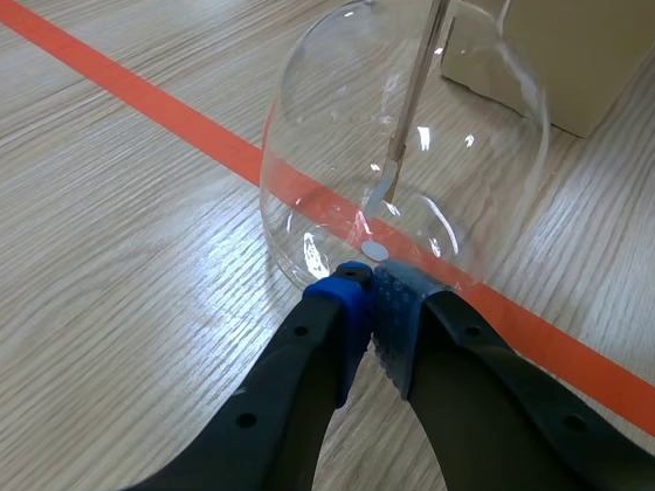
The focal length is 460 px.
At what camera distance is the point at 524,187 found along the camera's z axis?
0.756ft

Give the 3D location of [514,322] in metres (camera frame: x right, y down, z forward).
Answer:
(0.075, 0.031, 0.181)

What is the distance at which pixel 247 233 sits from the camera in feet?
0.644

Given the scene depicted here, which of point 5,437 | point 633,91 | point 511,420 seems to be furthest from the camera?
point 633,91

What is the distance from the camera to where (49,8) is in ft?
0.956

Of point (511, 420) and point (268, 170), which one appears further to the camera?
point (268, 170)

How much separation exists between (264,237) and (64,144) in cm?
10.9

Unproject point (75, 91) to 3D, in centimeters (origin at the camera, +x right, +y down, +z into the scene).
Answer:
(-13.1, -8.0, 24.4)

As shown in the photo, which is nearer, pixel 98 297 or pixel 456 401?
pixel 456 401

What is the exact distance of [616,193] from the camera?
235 millimetres

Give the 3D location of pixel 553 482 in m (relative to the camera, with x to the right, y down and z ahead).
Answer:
(0.031, 0.033, 0.061)

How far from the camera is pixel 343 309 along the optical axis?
4.13 inches

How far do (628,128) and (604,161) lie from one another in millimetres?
43

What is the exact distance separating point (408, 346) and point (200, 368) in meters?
0.084

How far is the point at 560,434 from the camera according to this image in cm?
6.3

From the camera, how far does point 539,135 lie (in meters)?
0.257

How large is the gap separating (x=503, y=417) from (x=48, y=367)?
5.79 inches

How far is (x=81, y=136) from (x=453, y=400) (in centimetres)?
21.3

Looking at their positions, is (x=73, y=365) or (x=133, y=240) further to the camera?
(x=133, y=240)

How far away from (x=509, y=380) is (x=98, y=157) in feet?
0.676

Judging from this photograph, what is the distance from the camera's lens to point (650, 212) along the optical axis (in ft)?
0.752

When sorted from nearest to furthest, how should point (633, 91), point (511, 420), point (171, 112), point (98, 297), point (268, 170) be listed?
point (511, 420) → point (98, 297) → point (268, 170) → point (171, 112) → point (633, 91)

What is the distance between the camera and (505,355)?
80 millimetres
